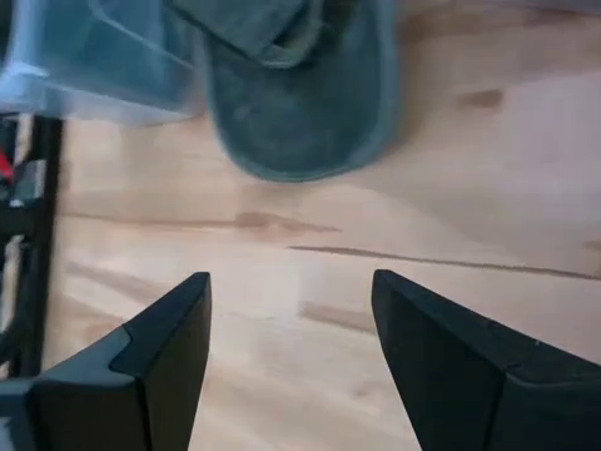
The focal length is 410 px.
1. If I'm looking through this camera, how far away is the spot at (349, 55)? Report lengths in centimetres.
About 23.3 centimetres from the camera.
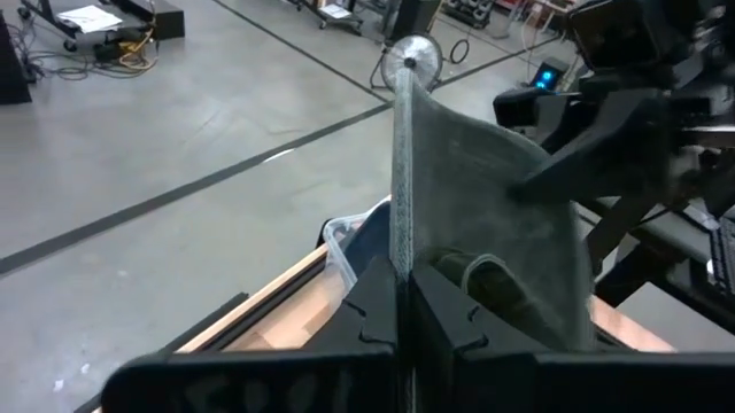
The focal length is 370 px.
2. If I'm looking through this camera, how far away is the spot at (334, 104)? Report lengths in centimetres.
About 316.5 centimetres from the camera.
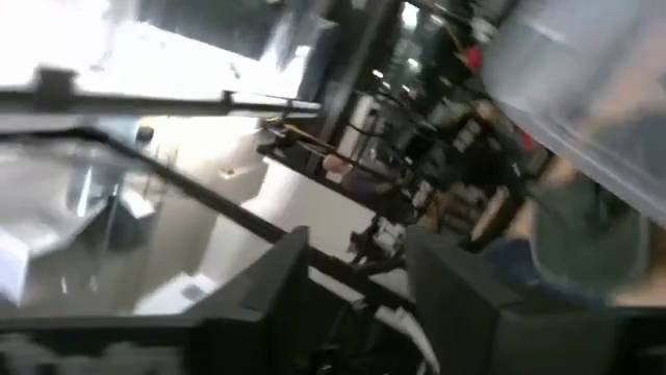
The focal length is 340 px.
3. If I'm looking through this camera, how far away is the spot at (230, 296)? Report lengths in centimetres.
About 6.5 centimetres from the camera.
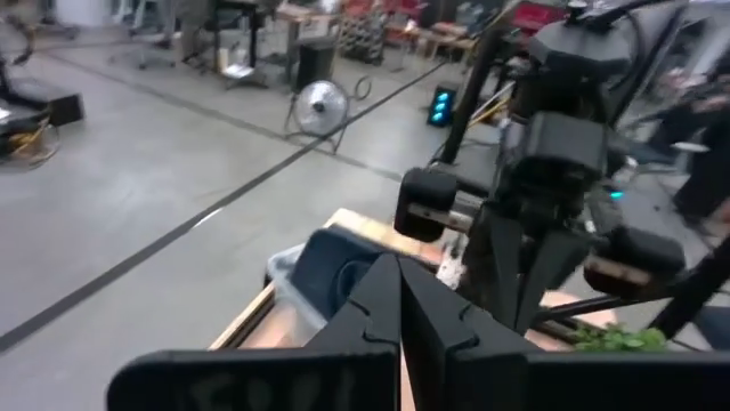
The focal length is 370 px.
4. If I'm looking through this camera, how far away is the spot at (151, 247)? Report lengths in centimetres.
About 211.1 centimetres from the camera.
